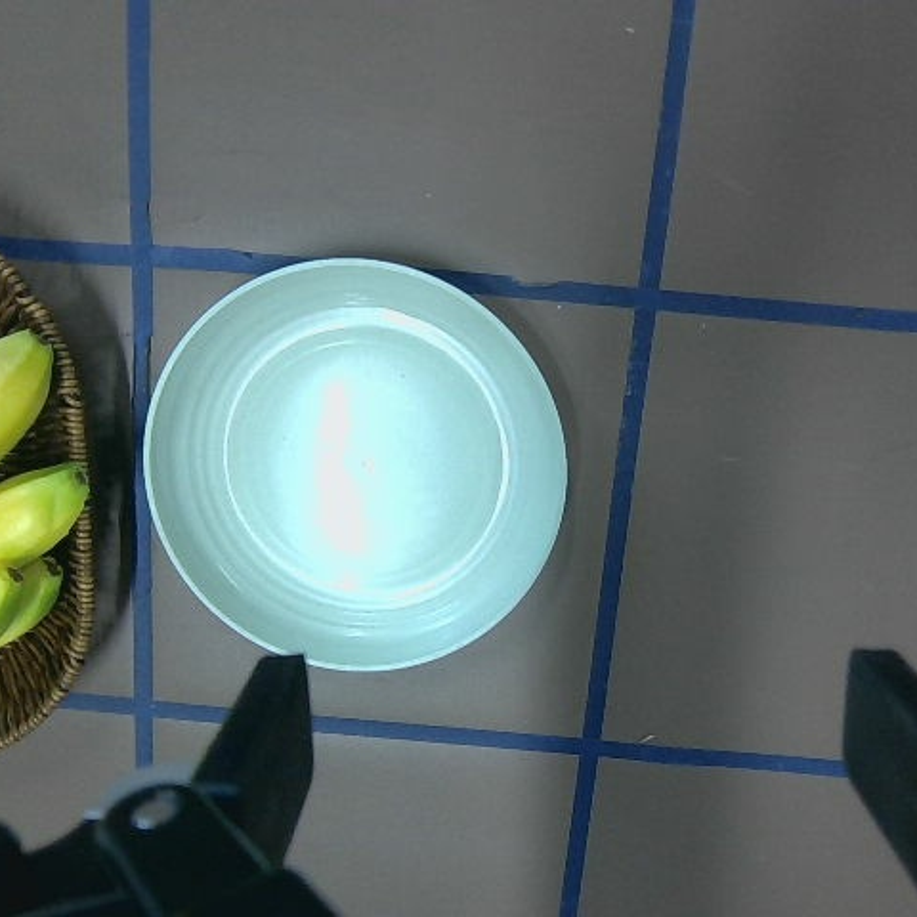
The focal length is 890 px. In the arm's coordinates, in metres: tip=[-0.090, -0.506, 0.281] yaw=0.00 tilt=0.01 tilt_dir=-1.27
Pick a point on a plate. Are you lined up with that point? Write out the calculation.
Plate: pixel (354, 440)
Spot straight below the gripper: (548, 421)
Offset right in the picture ≈ -0.094 m
Offset up in the picture ≈ -0.011 m
Picture right, in the arm's axes = (cos(yaw), sin(yaw)) = (cos(0.00), sin(0.00)) = (1.000, 0.000)
Picture up, in the arm's axes = (-sin(yaw), cos(yaw)) = (0.000, 1.000)
Move = offset right × picture right + offset up × picture up = -0.094 × (1.000, 0.000) + (-0.011) × (0.000, 1.000) = (-0.094, -0.011) m
Goal = tip + move = (-0.090, -0.506) + (-0.094, -0.011) = (-0.184, -0.517) m
Distance to move = √((-0.094)² + (-0.011)²) = 0.095 m
Lined up (within 0.02 m)? 0.095 ≥ 0.02, so no
